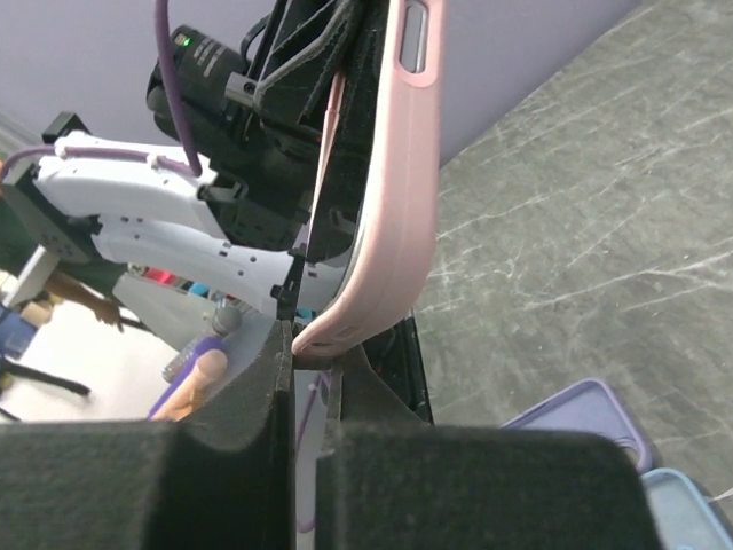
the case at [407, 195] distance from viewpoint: 7.9 cm
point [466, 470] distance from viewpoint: 3.3 cm
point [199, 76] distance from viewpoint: 27.3 cm
